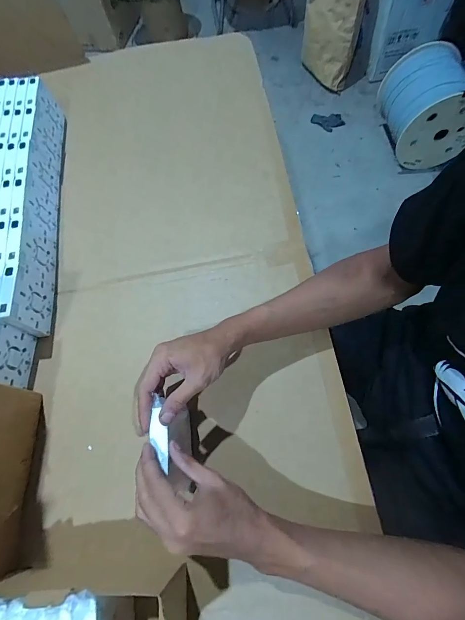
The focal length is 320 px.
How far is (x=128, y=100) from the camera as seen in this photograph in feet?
2.544

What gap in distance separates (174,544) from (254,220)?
0.465 m

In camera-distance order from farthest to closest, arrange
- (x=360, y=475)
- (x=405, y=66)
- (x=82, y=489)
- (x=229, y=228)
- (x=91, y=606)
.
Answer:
(x=405, y=66)
(x=229, y=228)
(x=82, y=489)
(x=360, y=475)
(x=91, y=606)

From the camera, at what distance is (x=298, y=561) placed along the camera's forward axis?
303 mm

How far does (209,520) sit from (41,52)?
1009 millimetres

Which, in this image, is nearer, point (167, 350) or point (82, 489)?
point (167, 350)

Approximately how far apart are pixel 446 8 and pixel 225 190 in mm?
1752

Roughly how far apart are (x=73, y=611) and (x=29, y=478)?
0.201 meters

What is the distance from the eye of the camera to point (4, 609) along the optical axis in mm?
308

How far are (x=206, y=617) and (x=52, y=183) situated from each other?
0.711 metres

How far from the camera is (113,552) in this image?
0.396 metres

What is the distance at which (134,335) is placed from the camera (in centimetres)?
52.0

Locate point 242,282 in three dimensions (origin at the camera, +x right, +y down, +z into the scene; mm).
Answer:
(17, -45, 522)

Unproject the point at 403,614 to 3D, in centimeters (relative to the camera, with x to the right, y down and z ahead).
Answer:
(15.5, 27.6, 28.7)

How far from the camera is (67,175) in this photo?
0.800m

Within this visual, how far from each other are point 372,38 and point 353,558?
2019mm

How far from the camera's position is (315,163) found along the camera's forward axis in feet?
4.983

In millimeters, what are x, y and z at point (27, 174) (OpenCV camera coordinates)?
(-344, -229, 559)

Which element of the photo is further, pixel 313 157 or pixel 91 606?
pixel 313 157

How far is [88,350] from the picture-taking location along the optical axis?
51.1cm

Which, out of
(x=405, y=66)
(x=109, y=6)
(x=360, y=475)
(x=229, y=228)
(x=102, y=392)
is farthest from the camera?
(x=109, y=6)

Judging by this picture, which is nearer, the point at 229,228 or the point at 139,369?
the point at 139,369

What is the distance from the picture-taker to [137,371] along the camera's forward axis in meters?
0.501
